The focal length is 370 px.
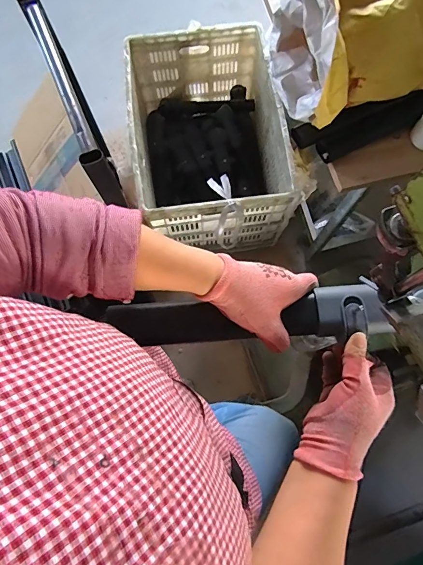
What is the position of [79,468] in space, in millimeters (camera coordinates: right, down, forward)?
(-68, 96, 192)

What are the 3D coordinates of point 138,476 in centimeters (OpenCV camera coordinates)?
(-4.1, 10.9, 20.9)

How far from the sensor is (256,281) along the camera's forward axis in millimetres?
374

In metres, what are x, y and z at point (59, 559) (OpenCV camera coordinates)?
(-0.066, 0.120, 0.161)

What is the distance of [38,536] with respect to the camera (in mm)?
158

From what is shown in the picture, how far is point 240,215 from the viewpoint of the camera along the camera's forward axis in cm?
117.8

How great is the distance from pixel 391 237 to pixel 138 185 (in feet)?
3.14

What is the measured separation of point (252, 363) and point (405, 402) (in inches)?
21.76

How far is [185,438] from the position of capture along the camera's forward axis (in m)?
0.26

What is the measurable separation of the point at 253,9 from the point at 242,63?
0.65 meters

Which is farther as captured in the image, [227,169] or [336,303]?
[227,169]

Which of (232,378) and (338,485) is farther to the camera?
(232,378)

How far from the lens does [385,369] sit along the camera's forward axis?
0.40 m

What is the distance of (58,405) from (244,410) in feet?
2.19

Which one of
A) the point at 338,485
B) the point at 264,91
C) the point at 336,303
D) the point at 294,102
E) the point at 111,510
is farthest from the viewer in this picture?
the point at 264,91

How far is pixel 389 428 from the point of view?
50.03 inches

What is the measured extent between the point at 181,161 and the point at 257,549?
1.30m

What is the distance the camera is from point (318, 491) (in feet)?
1.09

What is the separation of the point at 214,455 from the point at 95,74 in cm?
182.8

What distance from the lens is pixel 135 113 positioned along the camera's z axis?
47.27 inches

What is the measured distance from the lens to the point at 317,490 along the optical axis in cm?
33.3

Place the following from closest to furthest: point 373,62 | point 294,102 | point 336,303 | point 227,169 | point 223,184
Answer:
point 336,303
point 373,62
point 294,102
point 223,184
point 227,169

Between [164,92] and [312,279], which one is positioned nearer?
[312,279]
